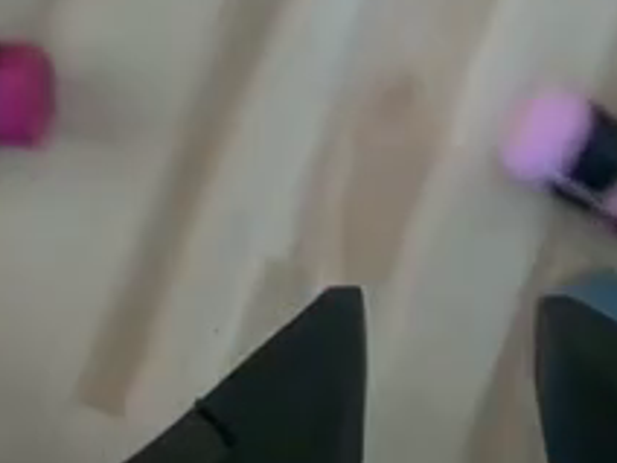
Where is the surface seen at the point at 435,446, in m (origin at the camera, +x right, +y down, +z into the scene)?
(0.045, 0.075, 0.334)

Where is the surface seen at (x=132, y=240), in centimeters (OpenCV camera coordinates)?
(-5.8, 0.2, 32.2)

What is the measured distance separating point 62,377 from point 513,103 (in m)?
0.18

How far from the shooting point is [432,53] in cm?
31.8

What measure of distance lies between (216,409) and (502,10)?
10.52 inches

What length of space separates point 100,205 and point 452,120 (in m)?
0.12

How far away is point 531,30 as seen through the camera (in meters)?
0.32

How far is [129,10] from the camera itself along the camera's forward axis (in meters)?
0.31

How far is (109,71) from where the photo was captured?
12.40 inches

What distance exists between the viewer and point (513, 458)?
33.6 centimetres

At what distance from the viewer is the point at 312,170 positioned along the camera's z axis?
0.32 meters

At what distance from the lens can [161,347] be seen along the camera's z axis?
0.33 m

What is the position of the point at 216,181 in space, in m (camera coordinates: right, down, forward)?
(-0.030, -0.017, 0.321)

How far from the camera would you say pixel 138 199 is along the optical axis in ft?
1.05

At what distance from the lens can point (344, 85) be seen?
31.9 cm
